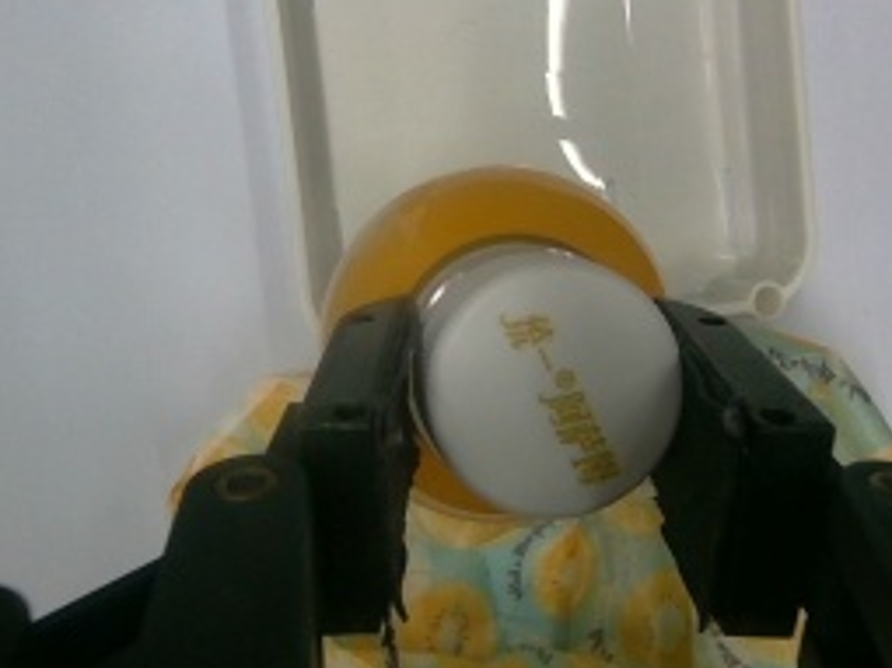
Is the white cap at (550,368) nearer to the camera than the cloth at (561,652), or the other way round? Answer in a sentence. The white cap is closer to the camera.
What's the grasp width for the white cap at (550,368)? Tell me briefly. Around 3.1 centimetres across.
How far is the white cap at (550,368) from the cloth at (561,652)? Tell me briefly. Close to 26.2 centimetres.
